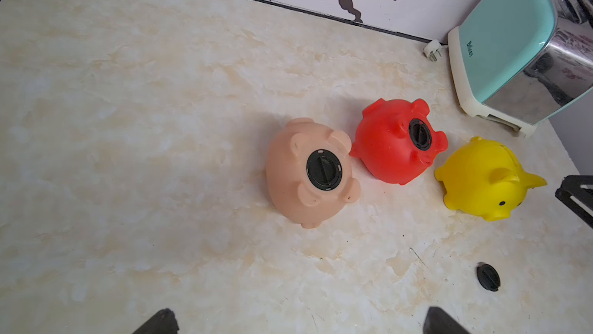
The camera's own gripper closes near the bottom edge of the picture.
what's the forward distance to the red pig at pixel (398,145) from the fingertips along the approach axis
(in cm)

Approximately 25.6 centimeters

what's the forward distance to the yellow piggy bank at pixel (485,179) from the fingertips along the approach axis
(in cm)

Approximately 26.8 centimeters

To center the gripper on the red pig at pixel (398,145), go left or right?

Right

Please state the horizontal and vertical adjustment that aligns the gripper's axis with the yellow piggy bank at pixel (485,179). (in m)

Right by 0.269 meters / down by 0.081 meters

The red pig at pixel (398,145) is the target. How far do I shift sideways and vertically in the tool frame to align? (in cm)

Right by 13.1 centimeters / down by 2.8 centimeters

